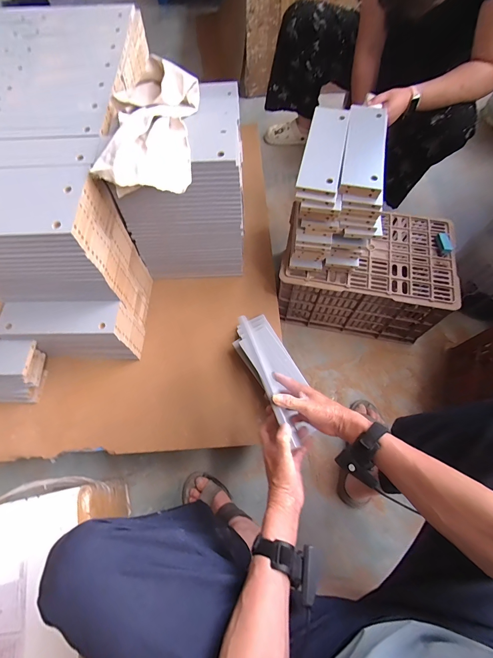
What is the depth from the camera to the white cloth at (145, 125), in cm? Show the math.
Edge pixels: (153, 55), (153, 188)
Physical span across the line of sight ≈ 26.1 cm
Span in pixels = 188 − 55 = 133 px
Focal length ≈ 300 px
Depth = focal length × physical span ÷ span in pixels = 300 × 26.1 ÷ 133 = 58.9 cm
